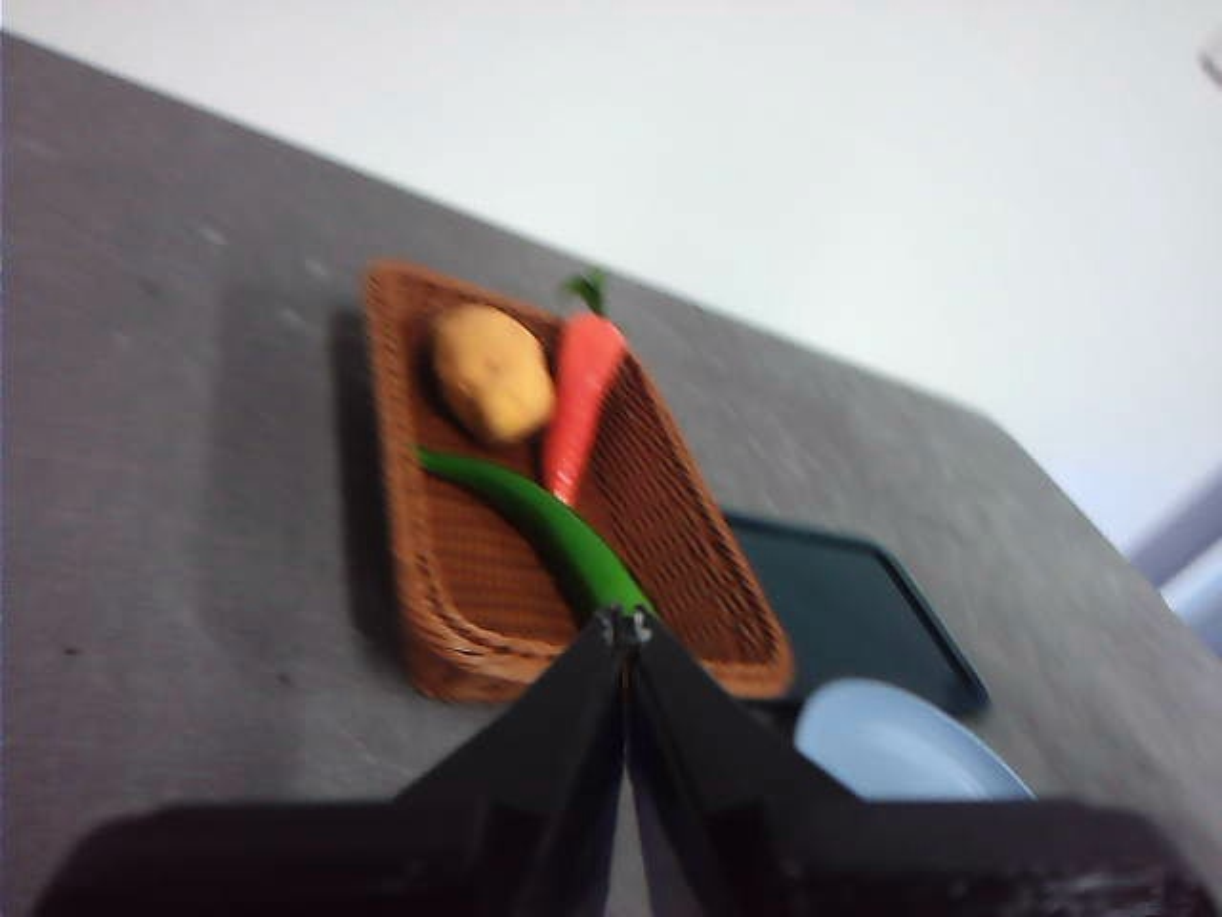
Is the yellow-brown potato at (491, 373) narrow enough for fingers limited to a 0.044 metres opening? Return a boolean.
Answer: false
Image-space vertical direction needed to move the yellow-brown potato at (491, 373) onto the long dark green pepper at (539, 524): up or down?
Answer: down
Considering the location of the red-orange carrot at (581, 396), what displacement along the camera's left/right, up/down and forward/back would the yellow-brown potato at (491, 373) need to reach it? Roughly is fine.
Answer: 0.05 metres right, then 0.01 metres down, then 0.04 metres forward
